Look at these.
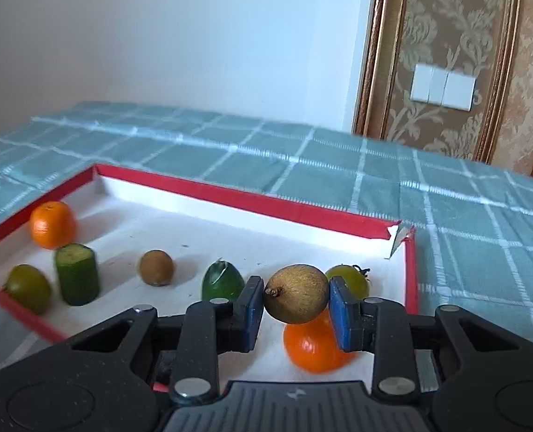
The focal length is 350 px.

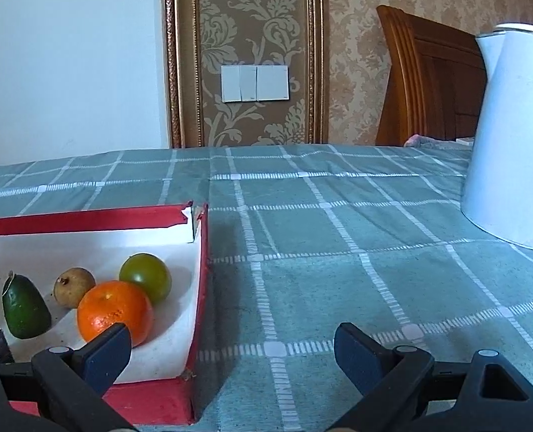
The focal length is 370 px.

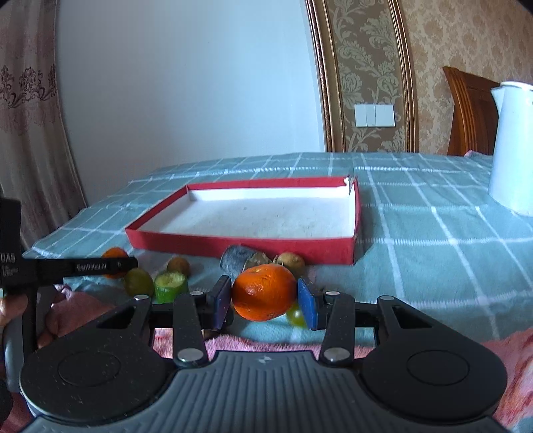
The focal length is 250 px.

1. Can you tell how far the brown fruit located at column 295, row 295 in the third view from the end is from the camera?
about 12.7 centimetres
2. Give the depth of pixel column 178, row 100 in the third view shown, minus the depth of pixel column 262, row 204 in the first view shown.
61.2 centimetres
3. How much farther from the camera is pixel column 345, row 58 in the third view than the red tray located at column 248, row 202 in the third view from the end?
44.4 centimetres
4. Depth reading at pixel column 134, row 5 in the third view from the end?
about 73.8 centimetres
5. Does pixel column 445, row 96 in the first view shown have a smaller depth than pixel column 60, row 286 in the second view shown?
no
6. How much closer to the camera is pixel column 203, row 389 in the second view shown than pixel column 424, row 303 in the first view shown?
6.7 centimetres
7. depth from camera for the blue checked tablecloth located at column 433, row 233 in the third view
about 27.1 centimetres
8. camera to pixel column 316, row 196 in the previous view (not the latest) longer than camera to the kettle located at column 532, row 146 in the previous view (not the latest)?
yes
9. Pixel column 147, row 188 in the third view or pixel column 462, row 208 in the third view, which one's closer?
pixel column 462, row 208 in the third view
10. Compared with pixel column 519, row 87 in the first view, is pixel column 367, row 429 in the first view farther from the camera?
no
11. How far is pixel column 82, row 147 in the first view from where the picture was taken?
about 47.0 centimetres
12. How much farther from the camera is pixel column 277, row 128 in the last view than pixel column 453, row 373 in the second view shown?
88.0 centimetres
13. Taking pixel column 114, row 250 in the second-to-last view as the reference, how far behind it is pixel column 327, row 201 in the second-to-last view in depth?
about 12.1 centimetres
